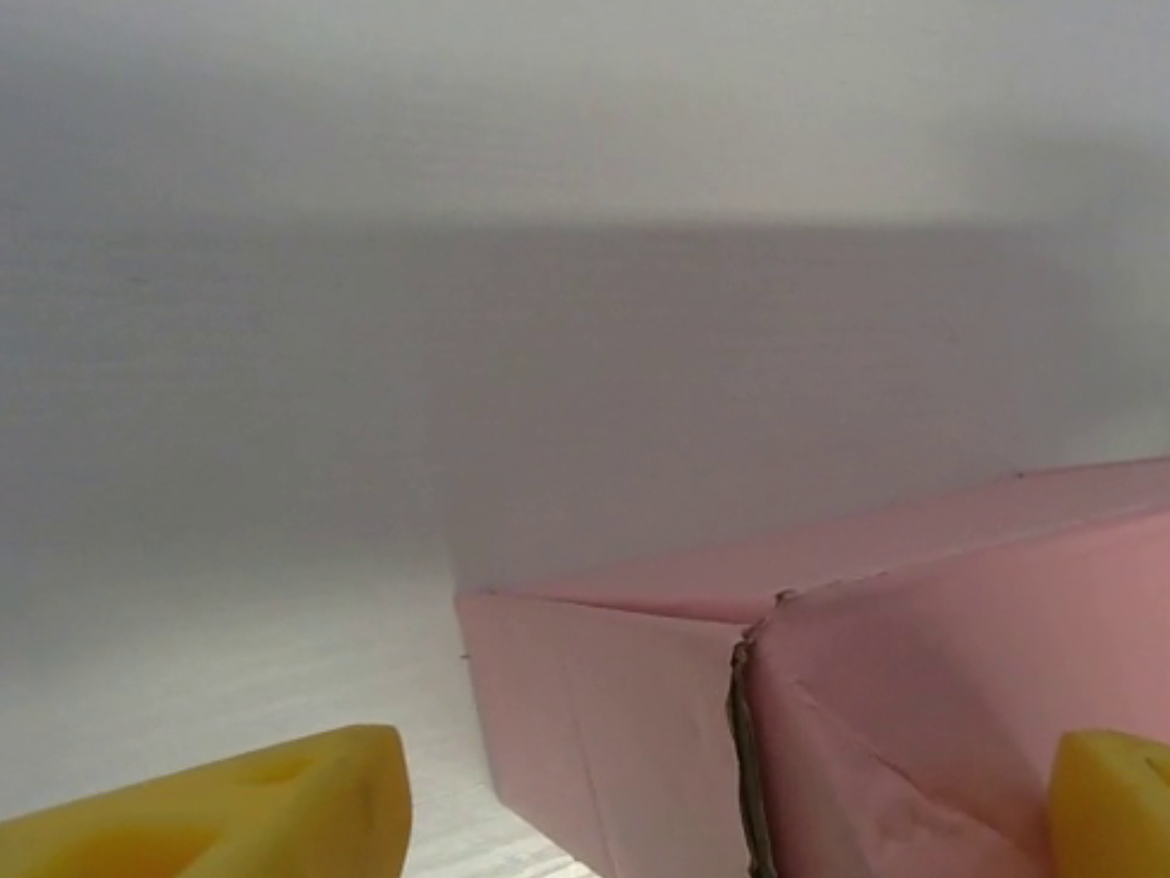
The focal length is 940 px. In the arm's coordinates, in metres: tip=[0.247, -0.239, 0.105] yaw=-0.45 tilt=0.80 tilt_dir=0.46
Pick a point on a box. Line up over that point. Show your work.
Box: pixel (596, 738)
Going straight down, the gripper lands at: (729, 773)
Error right in the picture ≈ -0.002 m
Error up in the picture ≈ -0.001 m
Picture right, in the arm's axes = (cos(yaw), sin(yaw)) = (cos(-0.45), sin(-0.45)) = (0.900, -0.435)
Picture up, in the arm's axes = (-sin(yaw), cos(yaw)) = (0.435, 0.900)
Move = error right × picture right + error up × picture up = -0.002 × (0.900, -0.435) + (-0.001) × (0.435, 0.900) = (-0.002, 0.000) m
Goal = tip + move = (0.247, -0.239) + (-0.002, 0.000) = (0.245, -0.239) m
Distance to move = √((-0.002)² + 0.000²) = 0.002 m
Lined up before the move (within 0.02 m)? 0.002 < 0.02, so yes
